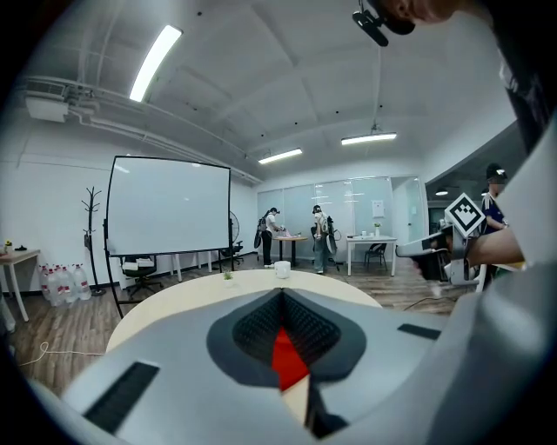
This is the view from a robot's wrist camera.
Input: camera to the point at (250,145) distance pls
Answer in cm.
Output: 374.3
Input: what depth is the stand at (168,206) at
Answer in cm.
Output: 97.5
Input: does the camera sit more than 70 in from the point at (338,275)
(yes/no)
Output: yes
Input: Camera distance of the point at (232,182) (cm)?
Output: 412.8
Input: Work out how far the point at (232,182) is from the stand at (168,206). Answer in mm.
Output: 3431
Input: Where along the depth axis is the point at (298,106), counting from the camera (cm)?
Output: 239.1
